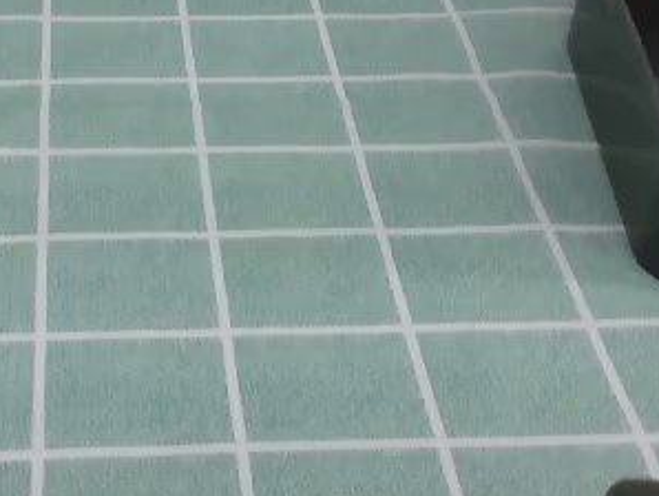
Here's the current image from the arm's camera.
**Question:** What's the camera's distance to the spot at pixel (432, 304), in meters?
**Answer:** 0.383 meters

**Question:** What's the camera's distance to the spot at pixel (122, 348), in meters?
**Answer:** 0.355 meters

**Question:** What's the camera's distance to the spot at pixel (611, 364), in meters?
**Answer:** 0.373 meters

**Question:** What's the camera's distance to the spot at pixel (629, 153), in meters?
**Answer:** 0.419 meters

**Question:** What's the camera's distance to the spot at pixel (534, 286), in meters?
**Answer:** 0.395 meters

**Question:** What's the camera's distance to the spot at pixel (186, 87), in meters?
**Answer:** 0.457 meters

